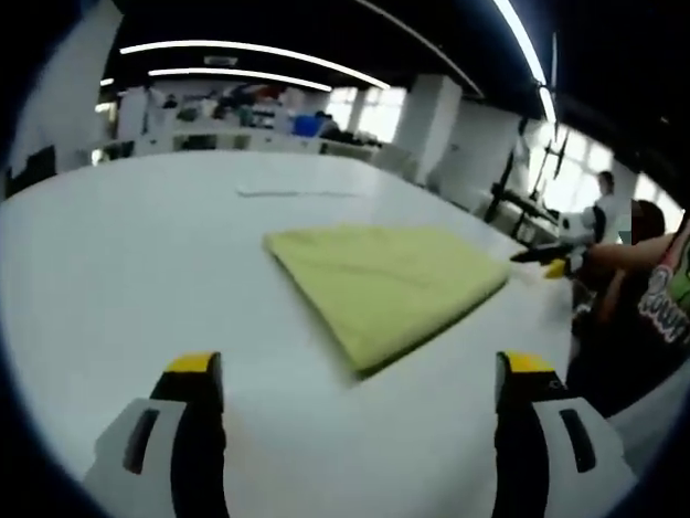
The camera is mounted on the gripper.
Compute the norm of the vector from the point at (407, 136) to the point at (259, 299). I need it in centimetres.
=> Straight line: 465.7cm.
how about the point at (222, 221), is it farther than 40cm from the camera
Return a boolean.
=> False
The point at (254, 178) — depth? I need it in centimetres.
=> Looks like 51.9cm.
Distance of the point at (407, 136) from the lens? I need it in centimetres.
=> Roughly 398.2cm from the viewpoint.
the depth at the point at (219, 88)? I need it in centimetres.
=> 430.7cm, roughly.
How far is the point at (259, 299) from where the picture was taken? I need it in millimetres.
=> Roughly 201mm.
